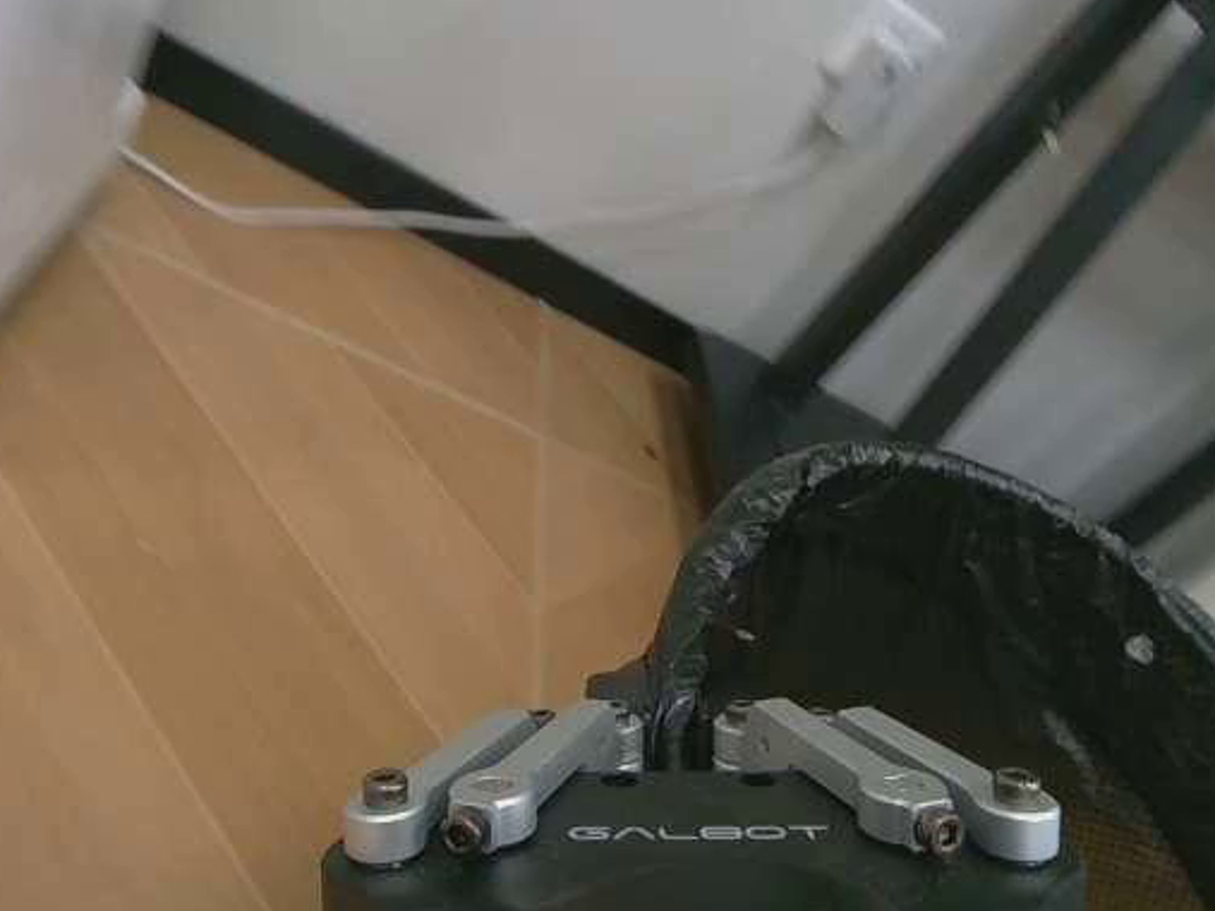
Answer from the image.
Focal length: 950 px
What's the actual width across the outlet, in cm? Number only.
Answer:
8.0
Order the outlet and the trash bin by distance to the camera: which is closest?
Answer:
trash bin
